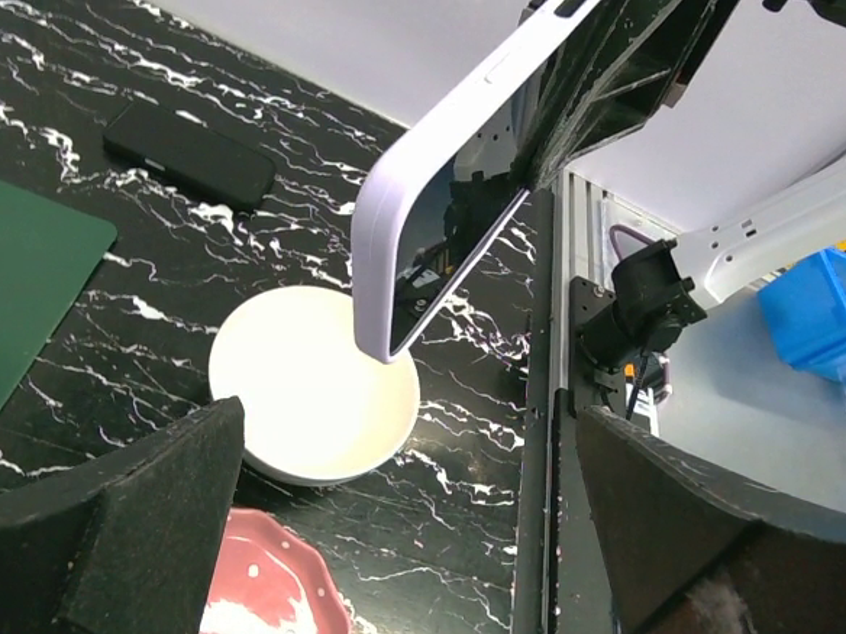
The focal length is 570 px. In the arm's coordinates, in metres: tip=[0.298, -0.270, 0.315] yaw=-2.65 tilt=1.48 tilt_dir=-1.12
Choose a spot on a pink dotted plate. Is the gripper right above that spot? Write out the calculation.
Pink dotted plate: at (277, 620)
Spot straight below the gripper: (245, 607)
Error right in the picture: about 0.022 m
Error up in the picture: about -0.005 m
Picture right, in the arm's axes = (cos(yaw), sin(yaw)) = (cos(-2.65), sin(-2.65)) = (-0.882, -0.472)
Picture up, in the arm's axes = (-sin(yaw), cos(yaw)) = (0.472, -0.882)
Move = error right * picture right + error up * picture up = 0.022 * (-0.882, -0.472) + (-0.005) * (0.472, -0.882) = (-0.022, -0.006) m
Goal = tip + move = (0.298, -0.270) + (-0.022, -0.006) = (0.276, -0.276) m
Length of the move = sqrt((-0.022)^2 + (-0.006)^2) = 0.023 m
Lined up (within 0.02 m)? 0.023 >= 0.02, so no
